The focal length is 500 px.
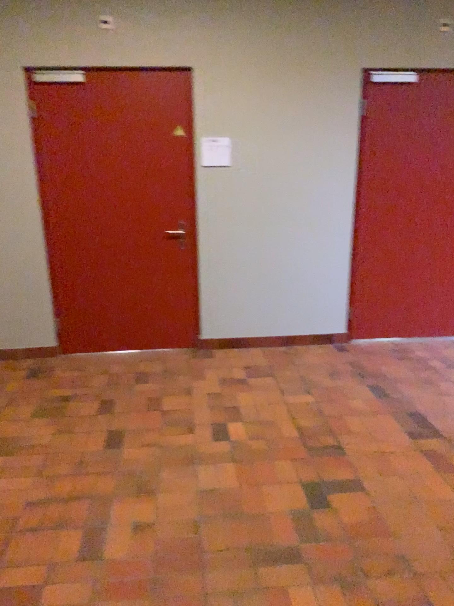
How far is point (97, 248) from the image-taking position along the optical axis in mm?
3969

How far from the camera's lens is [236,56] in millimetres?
3656

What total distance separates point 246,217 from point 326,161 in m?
0.76

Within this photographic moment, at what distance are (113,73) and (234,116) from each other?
3.01ft

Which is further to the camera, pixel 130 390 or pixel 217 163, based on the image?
pixel 217 163

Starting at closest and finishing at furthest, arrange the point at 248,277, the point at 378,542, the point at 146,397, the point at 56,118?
the point at 378,542 < the point at 146,397 < the point at 56,118 < the point at 248,277

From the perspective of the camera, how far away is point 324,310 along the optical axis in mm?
4277

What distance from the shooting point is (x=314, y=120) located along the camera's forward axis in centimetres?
384

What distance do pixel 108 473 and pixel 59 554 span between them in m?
0.54

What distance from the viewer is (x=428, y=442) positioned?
112 inches

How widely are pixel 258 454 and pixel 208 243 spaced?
1.84 meters

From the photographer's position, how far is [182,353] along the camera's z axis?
4172 mm

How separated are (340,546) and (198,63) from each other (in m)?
3.20

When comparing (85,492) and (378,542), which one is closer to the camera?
(378,542)

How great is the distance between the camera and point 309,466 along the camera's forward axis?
8.64ft

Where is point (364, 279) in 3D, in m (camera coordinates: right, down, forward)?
(1.17, -0.14, 4.26)

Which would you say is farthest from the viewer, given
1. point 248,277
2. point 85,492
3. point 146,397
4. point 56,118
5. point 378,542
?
point 248,277

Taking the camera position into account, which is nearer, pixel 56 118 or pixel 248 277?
pixel 56 118

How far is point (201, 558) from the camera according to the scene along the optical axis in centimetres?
203

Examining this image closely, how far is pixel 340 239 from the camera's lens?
4.12 m

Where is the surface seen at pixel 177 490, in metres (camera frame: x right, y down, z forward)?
(-0.24, 0.95, 2.46)

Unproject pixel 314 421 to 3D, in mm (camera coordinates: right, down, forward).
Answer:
(541, 764, 3080)

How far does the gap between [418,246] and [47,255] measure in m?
3.00
